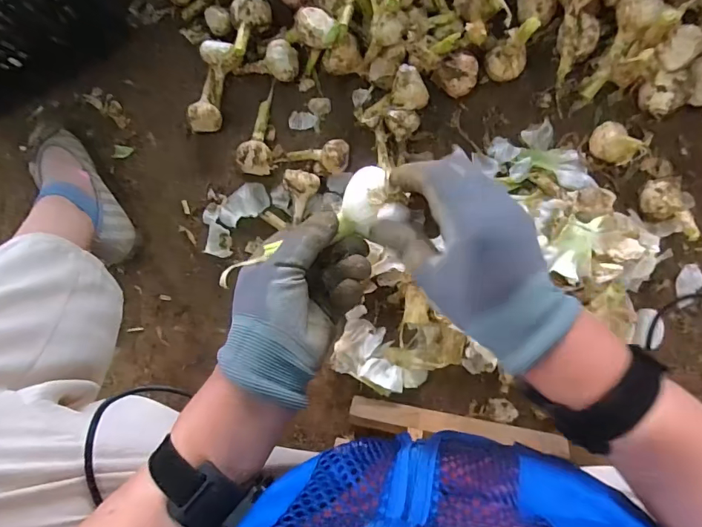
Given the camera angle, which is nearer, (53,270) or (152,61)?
(53,270)

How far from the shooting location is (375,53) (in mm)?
586

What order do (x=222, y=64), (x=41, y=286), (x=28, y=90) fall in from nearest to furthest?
1. (x=41, y=286)
2. (x=222, y=64)
3. (x=28, y=90)

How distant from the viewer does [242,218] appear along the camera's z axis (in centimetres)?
64.0

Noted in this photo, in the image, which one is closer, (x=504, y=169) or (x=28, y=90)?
(x=504, y=169)

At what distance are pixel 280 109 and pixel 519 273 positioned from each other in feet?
1.628

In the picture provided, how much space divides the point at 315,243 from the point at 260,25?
46.0cm

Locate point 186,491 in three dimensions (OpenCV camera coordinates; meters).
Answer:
(-0.098, 0.136, 0.264)

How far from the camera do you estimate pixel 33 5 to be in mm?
592

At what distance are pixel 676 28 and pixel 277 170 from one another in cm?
51.3

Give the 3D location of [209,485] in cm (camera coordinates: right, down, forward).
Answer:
(-8.5, 13.3, 26.5)

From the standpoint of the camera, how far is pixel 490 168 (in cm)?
60.8

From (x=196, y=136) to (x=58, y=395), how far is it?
41.0 cm

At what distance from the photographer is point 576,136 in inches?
23.39

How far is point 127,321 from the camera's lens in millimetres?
672

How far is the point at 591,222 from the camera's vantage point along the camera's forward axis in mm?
556

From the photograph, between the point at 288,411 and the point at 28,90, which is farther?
the point at 28,90

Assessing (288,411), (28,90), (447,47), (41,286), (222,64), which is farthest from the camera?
(28,90)

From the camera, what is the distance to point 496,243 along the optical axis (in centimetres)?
25.7

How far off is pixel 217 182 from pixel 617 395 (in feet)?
1.868

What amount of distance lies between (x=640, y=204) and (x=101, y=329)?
27.03 inches

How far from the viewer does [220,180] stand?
65.5 centimetres

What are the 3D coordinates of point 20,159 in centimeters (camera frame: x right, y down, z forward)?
(-53.5, -16.9, 71.7)
